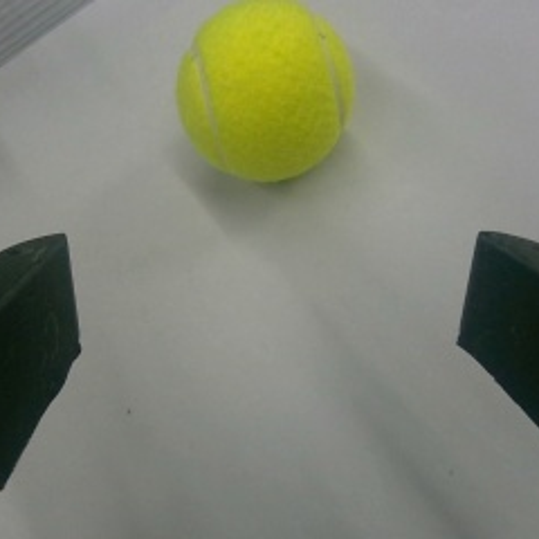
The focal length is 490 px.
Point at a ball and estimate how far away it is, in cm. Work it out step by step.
Pixel: (266, 90)
Endpoints: (176, 92), (351, 92)
Span in pixels = 351 − 176 = 175 px
Real span ≈ 6.2 cm
Depth = focal length × real span ÷ span in pixels = 490 × 6.2 ÷ 175 = 17.4 cm
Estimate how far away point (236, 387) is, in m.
0.18
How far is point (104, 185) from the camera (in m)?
0.23
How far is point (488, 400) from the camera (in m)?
0.16
